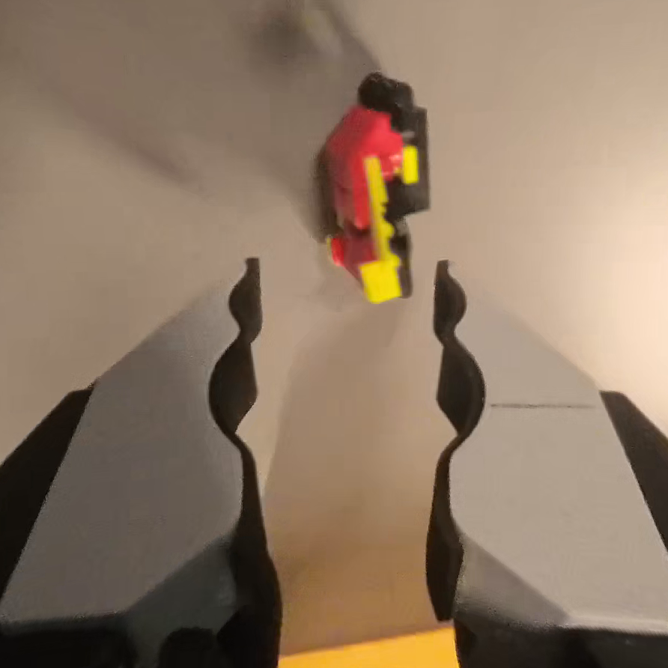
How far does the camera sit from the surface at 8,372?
I'd estimate 20.5 centimeters.
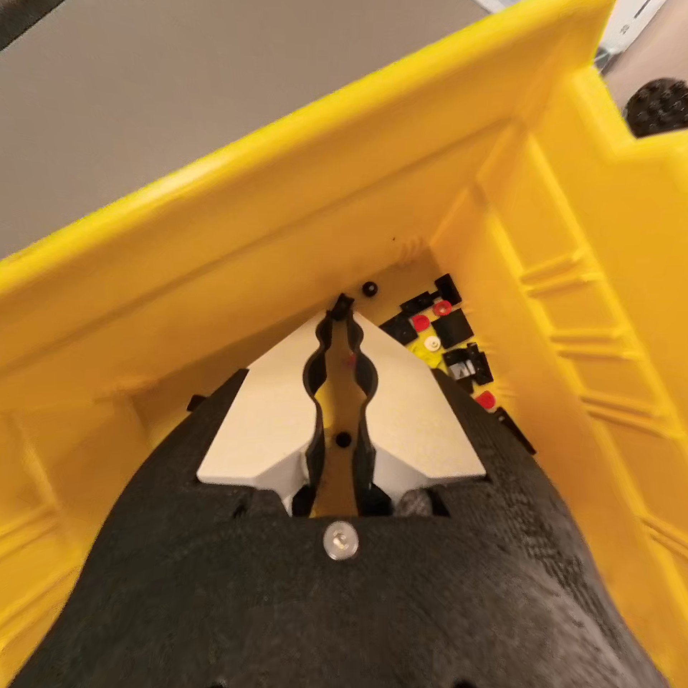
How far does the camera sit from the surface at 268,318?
I'd estimate 14.5 centimeters.
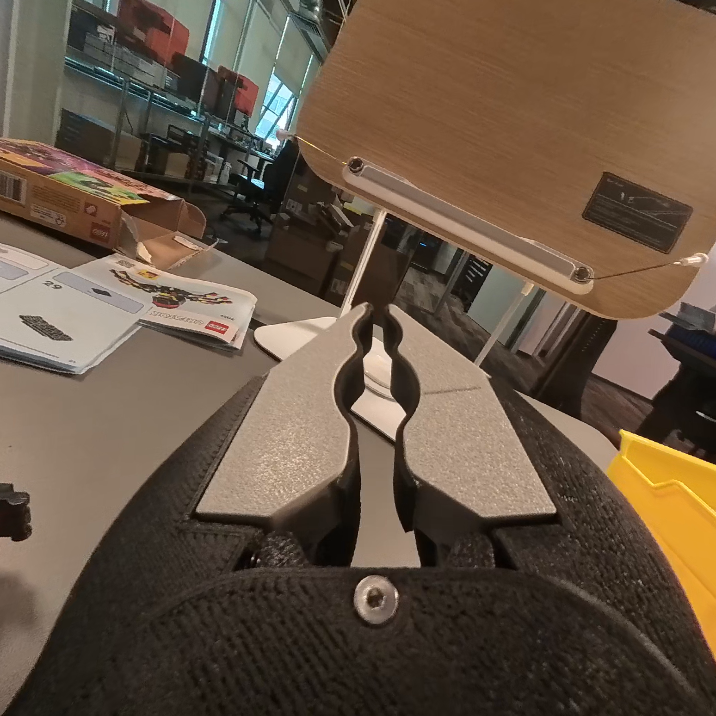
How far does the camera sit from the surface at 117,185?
I'd estimate 39.8 centimeters.
